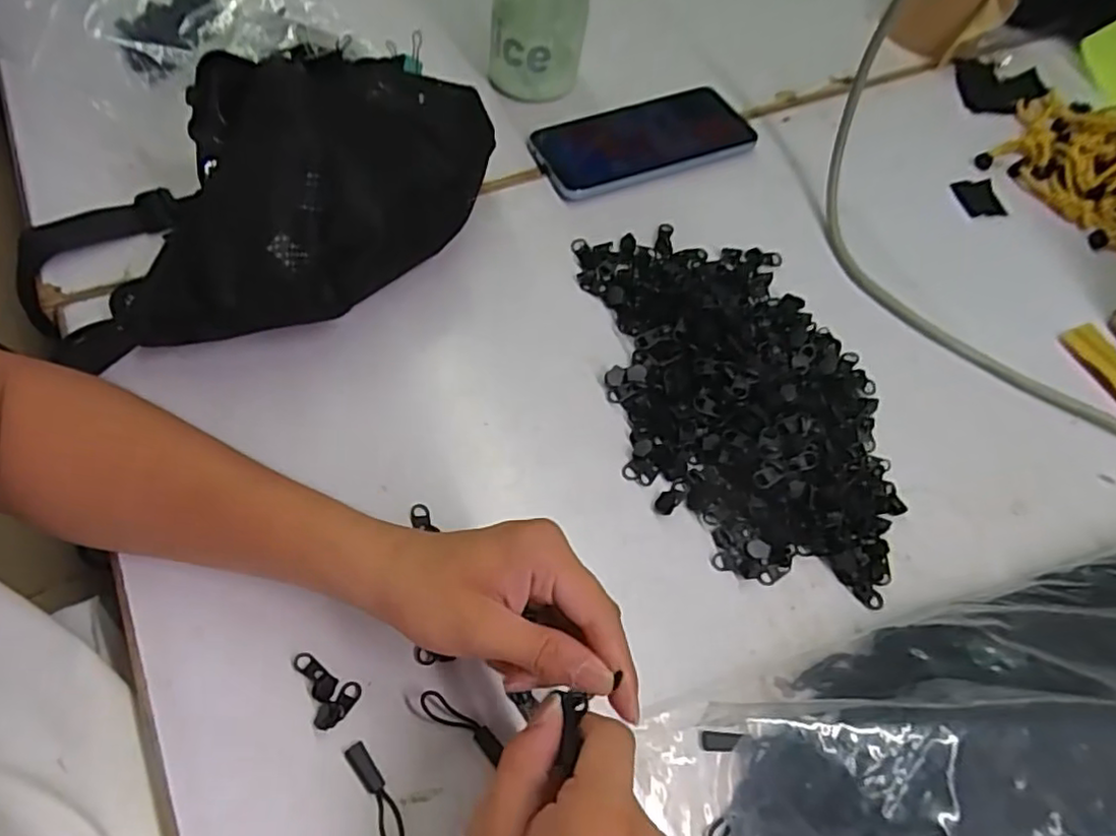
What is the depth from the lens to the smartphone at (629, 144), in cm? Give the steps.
Edge pixels: (539, 170), (739, 114)
True size across the view ~ 15.6 cm
Size in the image = sqrt((739 - 539)**2 + (170 - 114)**2) = 208 px
Focal length ~ 650 px
Distance = focal length * true size / size in the image = 650 * 15.6 / 208 = 48.8 cm
